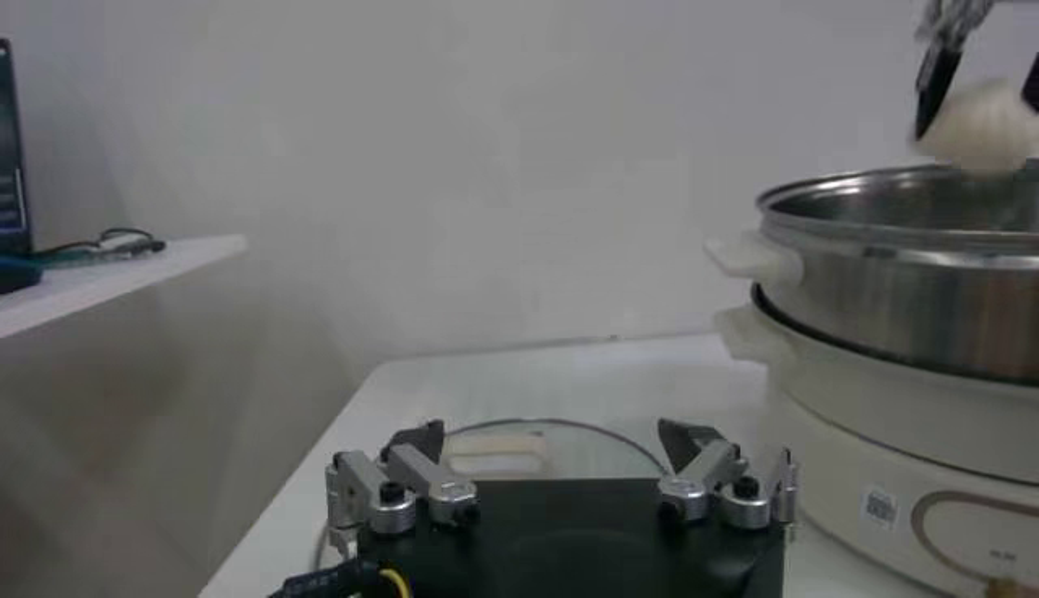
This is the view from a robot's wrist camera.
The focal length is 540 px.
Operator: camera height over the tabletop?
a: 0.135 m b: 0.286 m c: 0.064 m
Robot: b
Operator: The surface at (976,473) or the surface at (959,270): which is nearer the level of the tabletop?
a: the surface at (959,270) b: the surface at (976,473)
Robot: b
